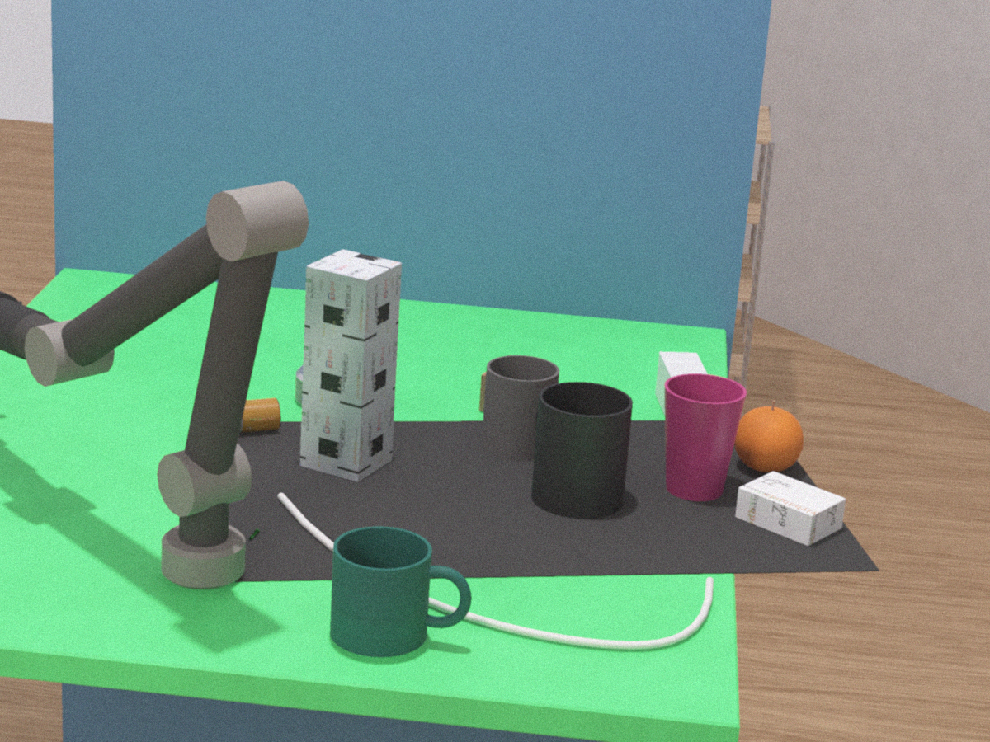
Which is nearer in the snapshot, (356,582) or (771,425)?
(356,582)

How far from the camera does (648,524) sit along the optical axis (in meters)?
1.888

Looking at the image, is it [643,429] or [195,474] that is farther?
[643,429]

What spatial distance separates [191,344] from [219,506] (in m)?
0.599

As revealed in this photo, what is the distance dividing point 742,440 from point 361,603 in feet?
1.800

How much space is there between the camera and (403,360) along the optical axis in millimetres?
2260

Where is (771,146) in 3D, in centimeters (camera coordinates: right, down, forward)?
(51.7, -42.0, 369.2)

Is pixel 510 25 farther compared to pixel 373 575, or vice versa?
pixel 510 25

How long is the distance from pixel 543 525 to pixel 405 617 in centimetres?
28.9

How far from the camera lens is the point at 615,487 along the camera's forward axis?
1894 millimetres

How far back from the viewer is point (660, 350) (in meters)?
2.347

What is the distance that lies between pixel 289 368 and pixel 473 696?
725 millimetres

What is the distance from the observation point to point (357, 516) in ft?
6.112

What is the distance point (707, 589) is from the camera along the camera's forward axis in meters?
1.755

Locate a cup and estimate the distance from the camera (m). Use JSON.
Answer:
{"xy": [700, 433], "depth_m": 1.911}

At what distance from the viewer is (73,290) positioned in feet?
7.913

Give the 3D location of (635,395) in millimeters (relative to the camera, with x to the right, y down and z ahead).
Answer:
(157, 27, 2206)

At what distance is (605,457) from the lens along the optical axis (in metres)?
1.872
